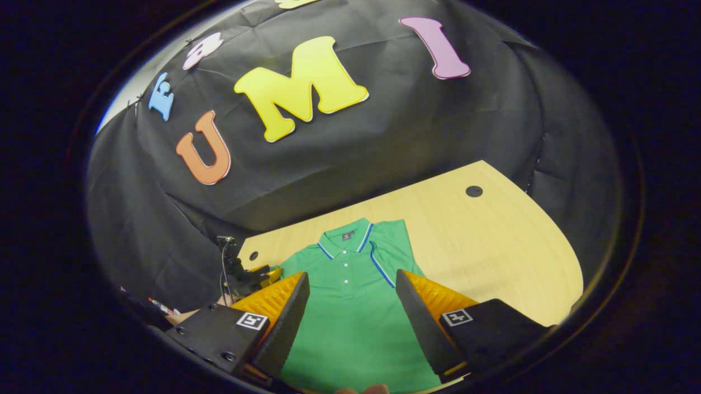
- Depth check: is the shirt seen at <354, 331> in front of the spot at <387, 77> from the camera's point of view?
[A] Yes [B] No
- [A]
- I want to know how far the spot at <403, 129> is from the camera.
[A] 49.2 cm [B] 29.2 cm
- [A]
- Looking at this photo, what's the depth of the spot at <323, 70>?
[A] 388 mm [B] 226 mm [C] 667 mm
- [A]
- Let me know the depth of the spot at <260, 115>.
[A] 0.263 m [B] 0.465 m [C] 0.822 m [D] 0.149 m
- [B]
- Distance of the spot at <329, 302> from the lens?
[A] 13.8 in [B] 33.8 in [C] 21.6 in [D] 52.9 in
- [A]
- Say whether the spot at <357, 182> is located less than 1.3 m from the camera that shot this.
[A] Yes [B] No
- [A]
